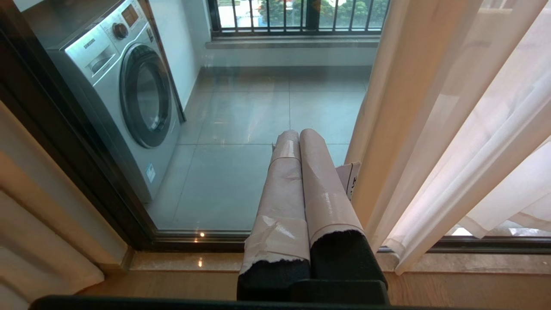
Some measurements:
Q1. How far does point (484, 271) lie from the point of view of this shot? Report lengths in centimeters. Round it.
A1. 114 centimeters

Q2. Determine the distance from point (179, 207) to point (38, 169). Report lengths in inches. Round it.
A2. 21 inches

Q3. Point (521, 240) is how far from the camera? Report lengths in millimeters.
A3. 1181 millimeters

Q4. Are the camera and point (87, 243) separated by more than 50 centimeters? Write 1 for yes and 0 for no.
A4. 1

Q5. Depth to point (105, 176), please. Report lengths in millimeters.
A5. 959 millimeters

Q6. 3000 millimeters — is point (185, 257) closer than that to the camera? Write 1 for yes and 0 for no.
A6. 1

